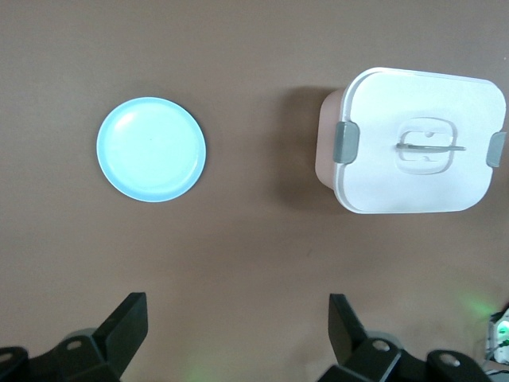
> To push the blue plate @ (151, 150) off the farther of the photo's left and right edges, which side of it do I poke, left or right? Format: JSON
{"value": "left"}
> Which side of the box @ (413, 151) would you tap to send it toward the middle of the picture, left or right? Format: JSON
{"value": "right"}
